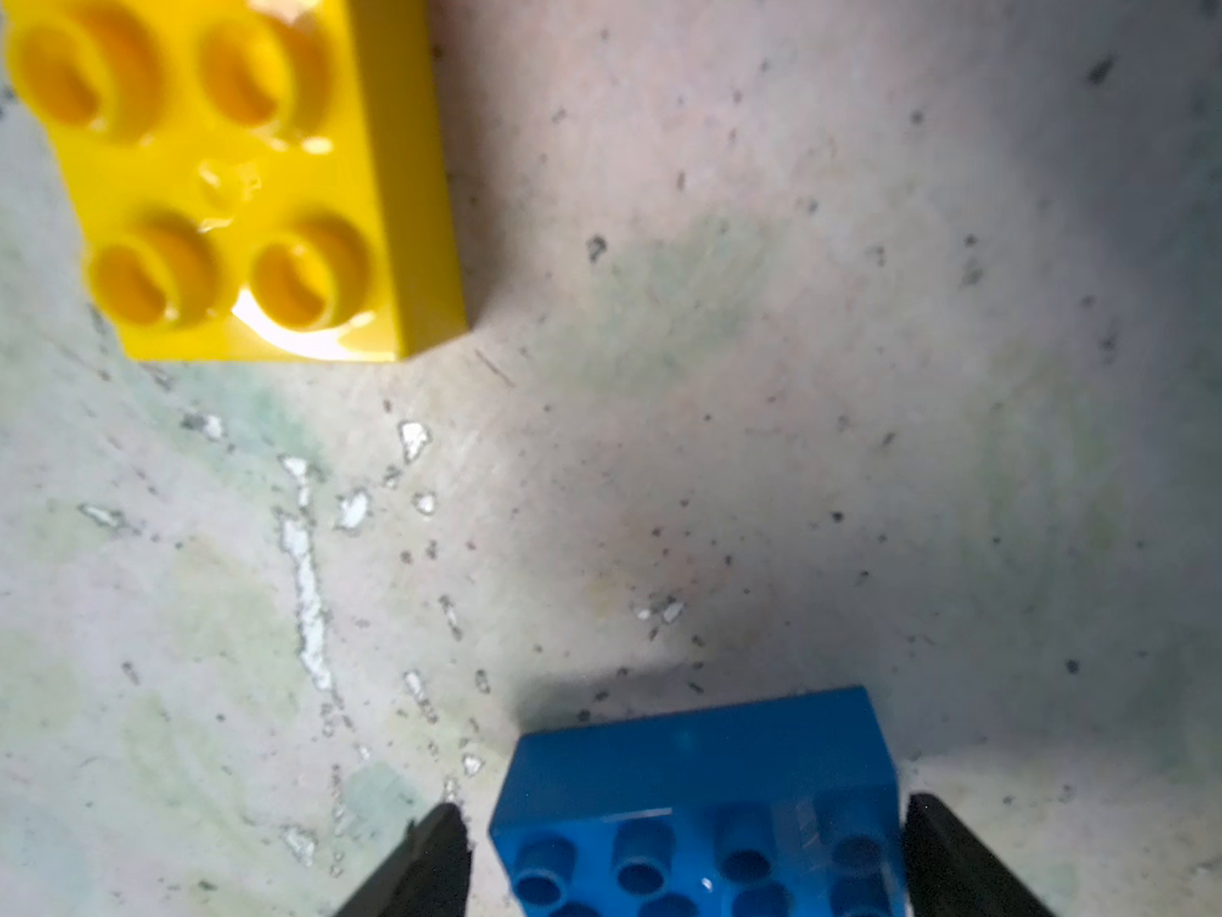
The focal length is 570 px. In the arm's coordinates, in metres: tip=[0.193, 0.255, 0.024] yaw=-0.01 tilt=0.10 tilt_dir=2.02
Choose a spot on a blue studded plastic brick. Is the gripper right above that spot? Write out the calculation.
Blue studded plastic brick: pixel (688, 829)
Spot straight below the gripper: (673, 819)
Gap right in the image ~ 0.003 m
Gap up in the image ~ 0.005 m
Image right, in the arm's axes = (cos(yaw), sin(yaw)) = (cos(-0.01), sin(-0.01)) = (1.000, -0.010)
Image up, in the arm's axes = (-sin(yaw), cos(yaw)) = (0.010, 1.000)
Move = gap right * image right + gap up * image up = 0.003 * (1.000, -0.010) + 0.005 * (0.010, 1.000) = (0.003, 0.005) m
Target = tip + move = (0.193, 0.255) + (0.003, 0.005) = (0.196, 0.260) m
Distance to move = sqrt(0.003**2 + 0.005**2) = 0.006 m
Lined up (within 0.02 m)? 0.006 < 0.02, so yes
